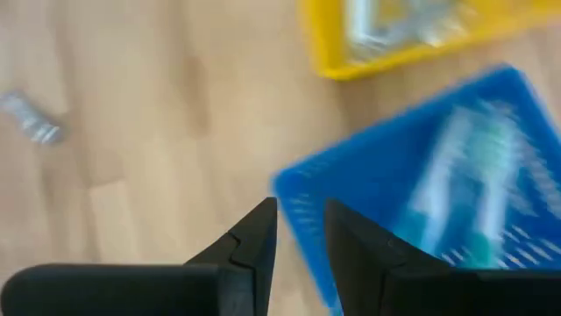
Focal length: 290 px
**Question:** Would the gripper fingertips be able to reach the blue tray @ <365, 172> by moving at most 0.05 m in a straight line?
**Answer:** nope

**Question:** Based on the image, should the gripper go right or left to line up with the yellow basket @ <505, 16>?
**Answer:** right

